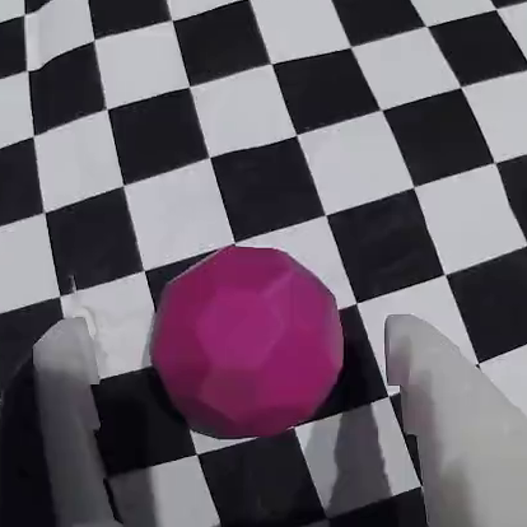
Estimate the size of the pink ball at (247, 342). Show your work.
True size ≈ 3.3 cm
Edges: (165, 388), (333, 296)
Size in pixels = √((333 − 165)² + (388 − 296)²) = 192 px
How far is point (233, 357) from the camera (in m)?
0.106
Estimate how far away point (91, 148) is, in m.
0.151
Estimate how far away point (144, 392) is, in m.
0.132
